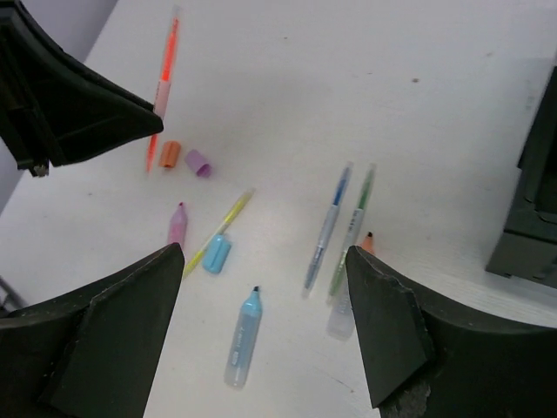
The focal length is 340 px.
How far away from the fingertips is the blue pen at x=327, y=228?
0.226 m
Is the green pen at x=352, y=226 inside 0.11 m of the manipulator's finger tips? Answer yes or no.
No
Gripper needs to go left or right to reach the yellow pen at x=228, y=218?
Left
How big is the sideways gap from the hand to the pink marker at x=177, y=225, and which way?
Left 0.129 m
How far from the tips of my gripper is the blue marker at x=241, y=340?
0.246 m
